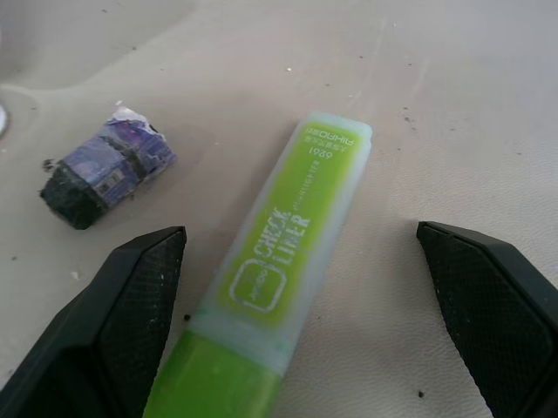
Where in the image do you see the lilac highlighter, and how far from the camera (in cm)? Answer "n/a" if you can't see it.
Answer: n/a
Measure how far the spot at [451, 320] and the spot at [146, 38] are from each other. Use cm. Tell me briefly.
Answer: Looks like 16.2 cm.
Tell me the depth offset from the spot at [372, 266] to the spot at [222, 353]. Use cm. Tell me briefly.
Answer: Around -2.3 cm, I think.
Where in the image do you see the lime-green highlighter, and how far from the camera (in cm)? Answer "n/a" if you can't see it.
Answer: [270, 288], 8.0 cm
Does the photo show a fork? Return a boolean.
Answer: False
